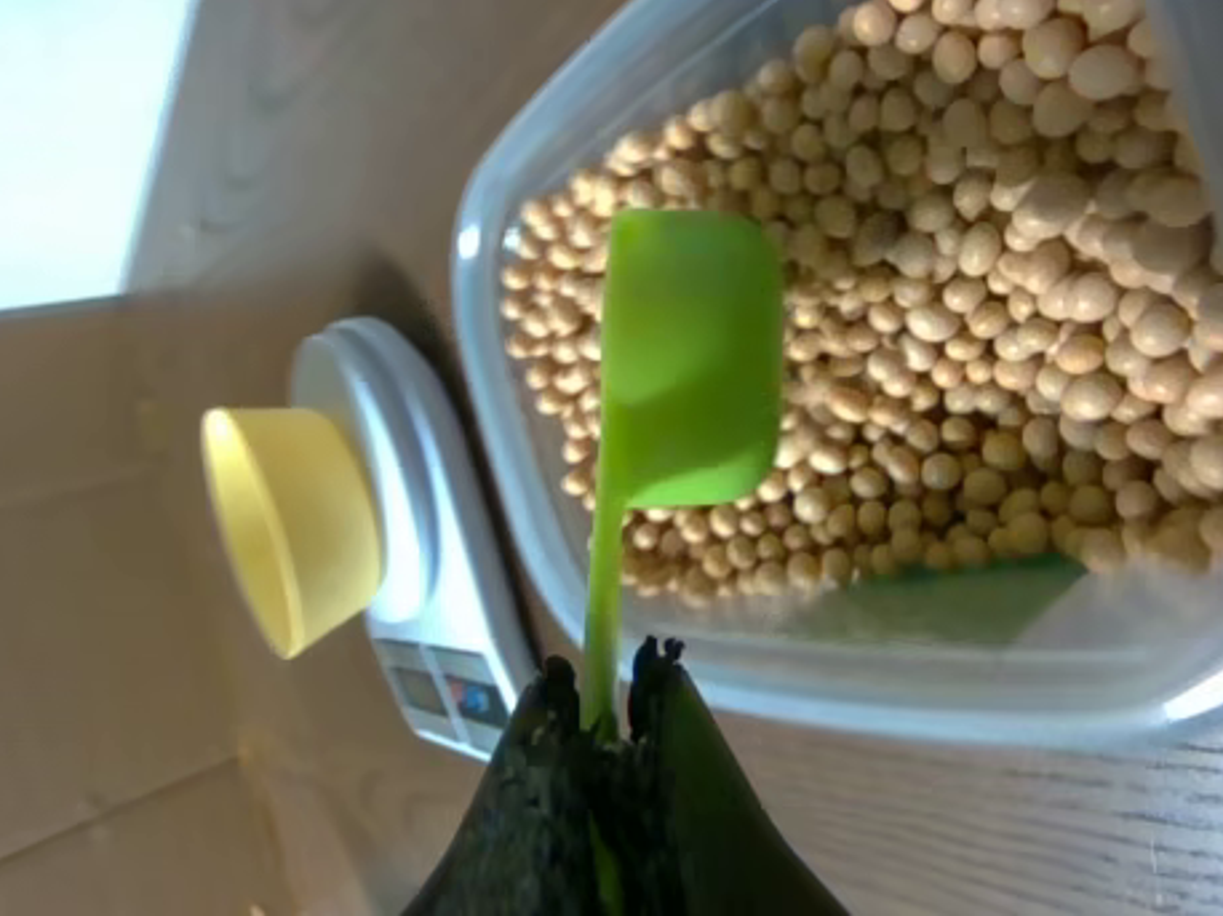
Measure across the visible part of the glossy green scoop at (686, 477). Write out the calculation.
Actual span ≈ 2.2 cm
Opposite edges: (596, 473), (759, 481)
Apparent span = √((759 - 596)² + (481 - 473)²) = 163 px
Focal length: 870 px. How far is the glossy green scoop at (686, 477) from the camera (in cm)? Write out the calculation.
Depth = focal length × actual span / apparent span = 870 × 2.2 / 163 = 11.7 cm
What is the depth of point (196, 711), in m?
1.07
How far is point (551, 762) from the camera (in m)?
0.08
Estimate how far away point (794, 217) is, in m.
0.15
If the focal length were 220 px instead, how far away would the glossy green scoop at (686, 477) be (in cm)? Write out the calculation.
Depth = focal length × actual span / apparent span = 220 × 2.2 / 163 = 3.0 cm
